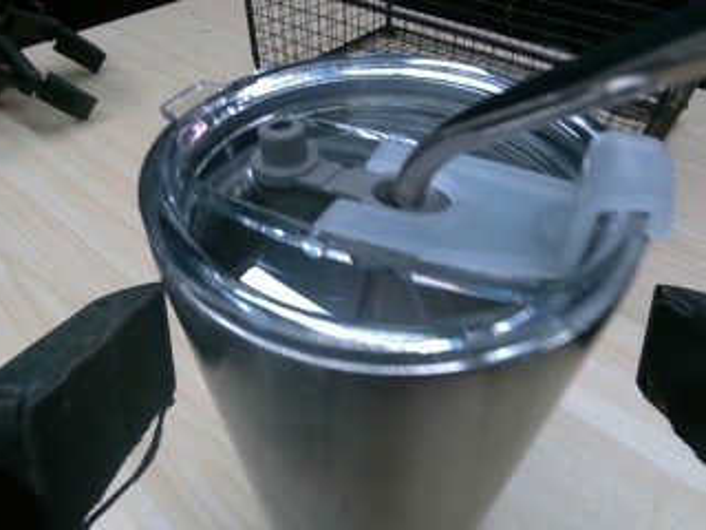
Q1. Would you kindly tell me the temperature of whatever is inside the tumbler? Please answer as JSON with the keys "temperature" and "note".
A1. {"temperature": null, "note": "The temperature can't be told from the photo."}

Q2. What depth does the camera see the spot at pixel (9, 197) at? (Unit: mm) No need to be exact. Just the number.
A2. 343

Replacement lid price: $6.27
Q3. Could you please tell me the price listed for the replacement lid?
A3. It is $6.27.

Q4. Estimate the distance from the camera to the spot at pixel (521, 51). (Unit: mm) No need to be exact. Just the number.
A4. 484

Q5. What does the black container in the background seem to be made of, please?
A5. It seems to be made of metal wire mesh.

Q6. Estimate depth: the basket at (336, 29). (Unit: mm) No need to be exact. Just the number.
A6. 557

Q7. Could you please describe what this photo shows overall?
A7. A tumbler with a clear lid stands on a light wood-grain surface, with a metal straw or tube sticking out of the lid's opening. Dark gripper fingers are visible on either side of it. Behind it is a black wire mesh container, and some dark mechanical parts can be seen in the upper left corner.

